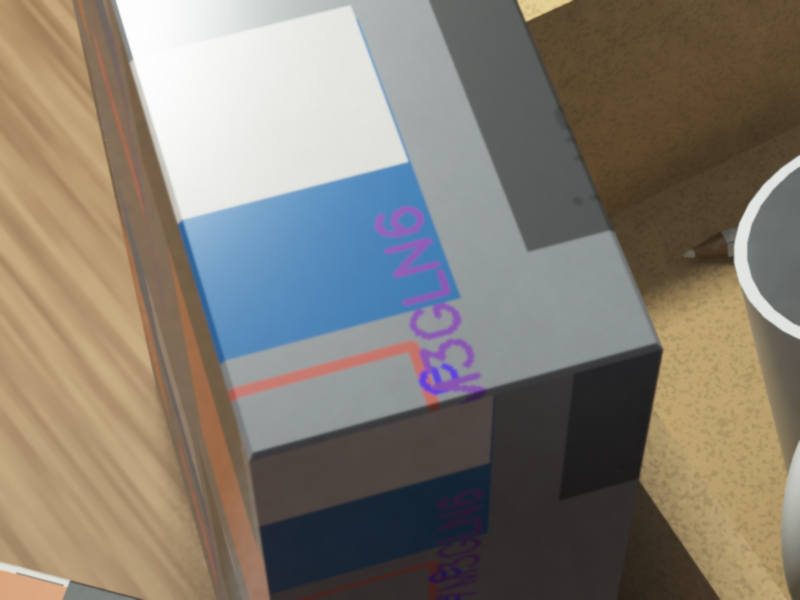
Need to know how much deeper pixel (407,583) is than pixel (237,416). 46 mm.
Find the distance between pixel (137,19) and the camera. 327 mm.
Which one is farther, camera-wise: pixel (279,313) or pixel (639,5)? Pixel (639,5).
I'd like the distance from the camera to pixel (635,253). 662 mm.
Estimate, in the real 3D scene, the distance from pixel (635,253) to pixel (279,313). 372 mm.
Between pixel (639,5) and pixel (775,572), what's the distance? 160 mm.
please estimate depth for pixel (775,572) 609 mm.
